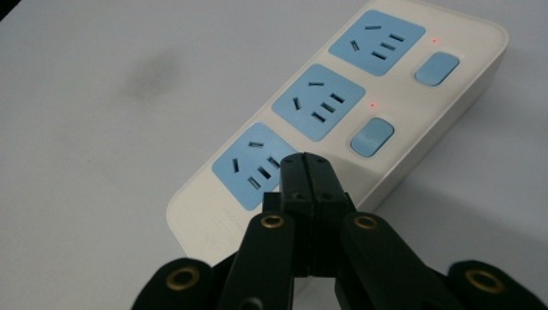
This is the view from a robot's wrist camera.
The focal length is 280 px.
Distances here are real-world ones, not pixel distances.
* **the point at (65, 195) distance from the point at (343, 234):** 22.5cm
* **the point at (30, 29) camera depth:** 38.6cm
* **the point at (371, 297) distance from lens:** 5.3cm
* **estimated 3D distance, the point at (78, 49) to the point at (114, 91):** 11.4cm
* **depth offset the point at (78, 49) relative to the point at (522, 206):** 19.5cm
* **distance from camera to the point at (114, 91):** 24.7cm
